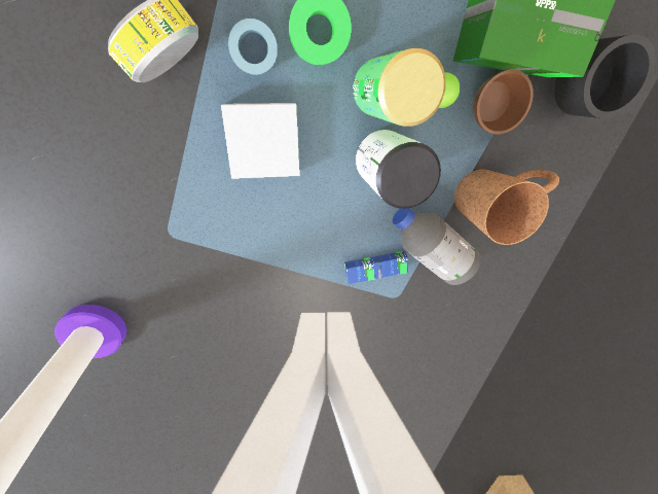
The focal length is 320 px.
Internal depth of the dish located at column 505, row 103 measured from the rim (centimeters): 2.7 cm
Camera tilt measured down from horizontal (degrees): 62 deg
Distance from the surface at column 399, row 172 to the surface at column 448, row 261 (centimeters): 18.1 cm
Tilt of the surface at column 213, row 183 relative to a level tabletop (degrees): 0 deg
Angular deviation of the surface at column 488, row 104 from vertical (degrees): 90 deg
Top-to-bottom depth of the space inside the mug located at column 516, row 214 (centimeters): 8.7 cm
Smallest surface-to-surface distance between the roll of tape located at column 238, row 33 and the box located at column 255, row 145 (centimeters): 3.1 cm
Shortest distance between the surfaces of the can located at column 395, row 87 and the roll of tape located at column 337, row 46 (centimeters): 2.8 cm
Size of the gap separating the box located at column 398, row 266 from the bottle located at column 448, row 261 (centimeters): 1.0 cm
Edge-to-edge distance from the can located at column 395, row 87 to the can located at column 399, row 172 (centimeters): 1.7 cm
